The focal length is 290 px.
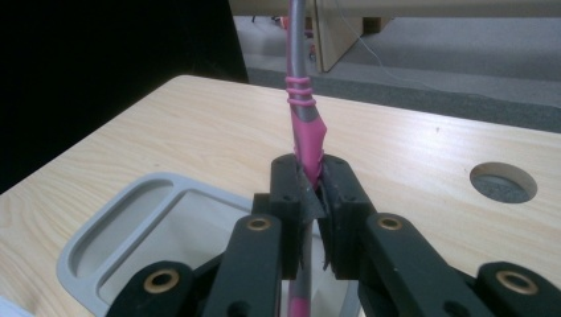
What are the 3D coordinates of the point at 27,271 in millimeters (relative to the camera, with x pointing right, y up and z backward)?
(-258, -116, -292)

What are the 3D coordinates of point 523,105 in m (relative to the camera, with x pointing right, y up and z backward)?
(1.036, 0.227, -1.215)

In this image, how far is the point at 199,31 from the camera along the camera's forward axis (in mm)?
1212

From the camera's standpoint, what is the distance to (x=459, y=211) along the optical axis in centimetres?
24.6

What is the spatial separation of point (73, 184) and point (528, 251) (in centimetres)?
49.1

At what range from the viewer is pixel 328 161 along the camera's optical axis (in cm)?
9.7

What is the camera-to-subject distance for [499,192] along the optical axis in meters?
0.260

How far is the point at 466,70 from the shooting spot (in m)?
1.465

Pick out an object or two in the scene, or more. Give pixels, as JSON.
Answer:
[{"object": "toothbrush", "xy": [304, 124]}]

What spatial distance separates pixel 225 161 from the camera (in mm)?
353

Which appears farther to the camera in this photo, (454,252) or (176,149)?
(176,149)

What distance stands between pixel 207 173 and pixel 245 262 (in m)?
0.298

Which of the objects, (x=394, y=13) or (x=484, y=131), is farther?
(x=394, y=13)

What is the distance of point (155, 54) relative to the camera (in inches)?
41.43

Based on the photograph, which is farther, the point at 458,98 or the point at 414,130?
the point at 458,98

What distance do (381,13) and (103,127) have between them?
1323mm

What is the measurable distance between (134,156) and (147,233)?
279 mm

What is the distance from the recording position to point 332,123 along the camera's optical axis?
0.366 m
